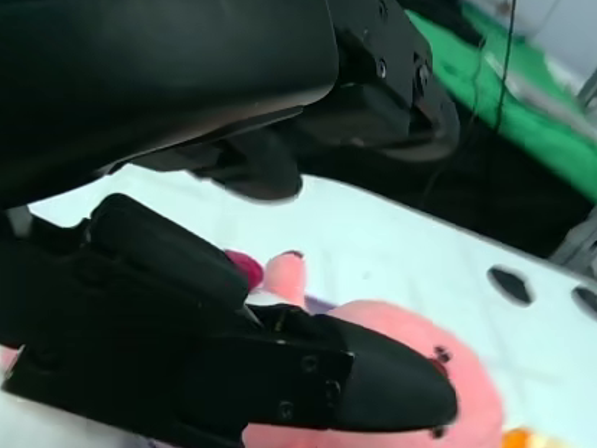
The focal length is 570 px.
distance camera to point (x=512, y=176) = 918 mm
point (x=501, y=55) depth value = 1164 mm
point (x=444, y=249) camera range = 616 mm
